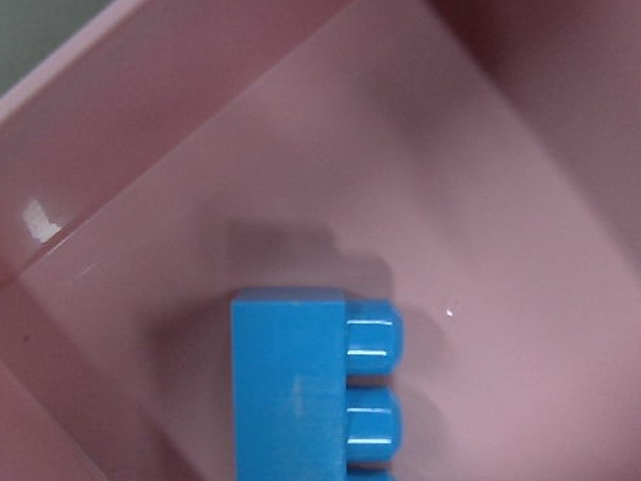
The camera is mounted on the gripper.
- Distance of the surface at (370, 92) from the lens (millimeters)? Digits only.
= 252
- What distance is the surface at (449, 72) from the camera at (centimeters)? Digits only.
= 25.2
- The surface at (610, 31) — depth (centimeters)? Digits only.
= 25.2
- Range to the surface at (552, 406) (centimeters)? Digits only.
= 26.6
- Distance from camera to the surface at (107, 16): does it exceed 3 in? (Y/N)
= Y
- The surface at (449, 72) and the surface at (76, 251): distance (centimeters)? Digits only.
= 16.8
